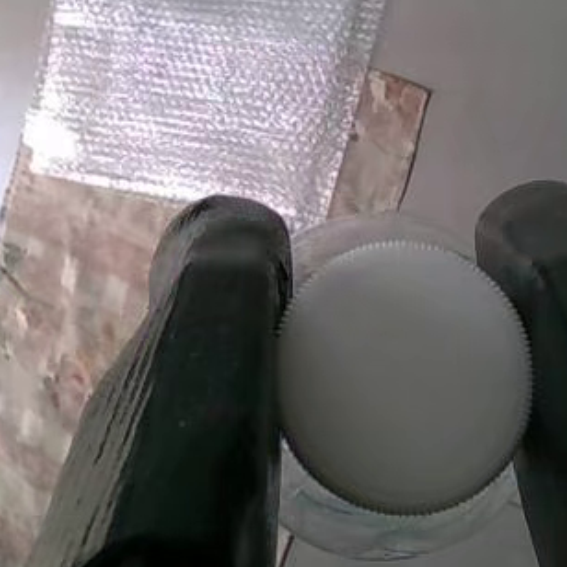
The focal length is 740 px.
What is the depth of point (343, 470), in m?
0.073
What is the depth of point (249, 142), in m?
0.668
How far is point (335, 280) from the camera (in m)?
0.080
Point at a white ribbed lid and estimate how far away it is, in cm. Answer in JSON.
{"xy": [402, 348], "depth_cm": 7.5}
